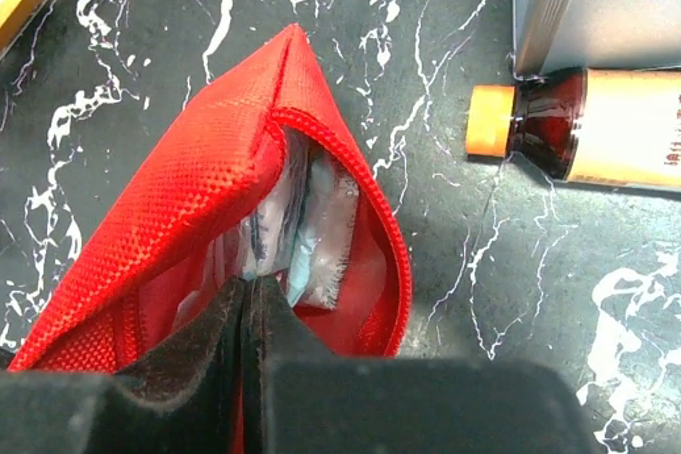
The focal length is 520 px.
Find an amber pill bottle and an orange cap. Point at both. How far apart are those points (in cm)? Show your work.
Amber pill bottle: pixel (587, 124), depth ≈ 18.5 cm
Orange cap: pixel (491, 107), depth ≈ 20.4 cm
Gap in the image plane ≈ 2.9 cm
Depth gap = 20.4 - 18.5 = 1.9 cm
Total distance = √(gap in the image plane² + depth gap²) = √(2.9² + 1.9²) = 3.5 cm
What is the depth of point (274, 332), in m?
0.098
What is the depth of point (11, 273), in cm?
35.3
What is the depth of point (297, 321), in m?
0.105
